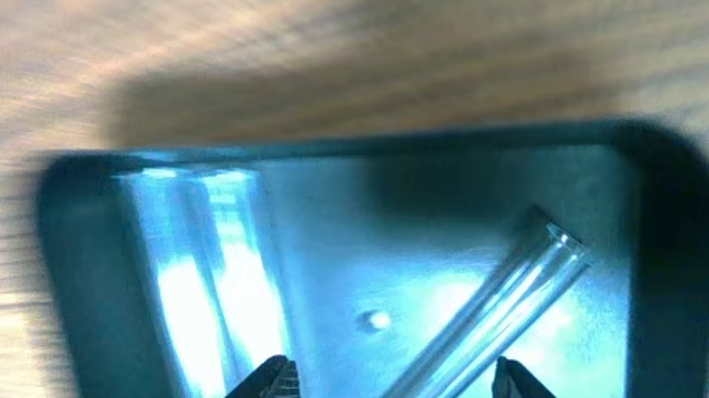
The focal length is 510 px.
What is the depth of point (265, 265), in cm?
18.0
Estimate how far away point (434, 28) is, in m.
0.148
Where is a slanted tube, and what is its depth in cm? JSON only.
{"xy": [476, 333], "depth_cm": 16.8}
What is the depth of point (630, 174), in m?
0.143
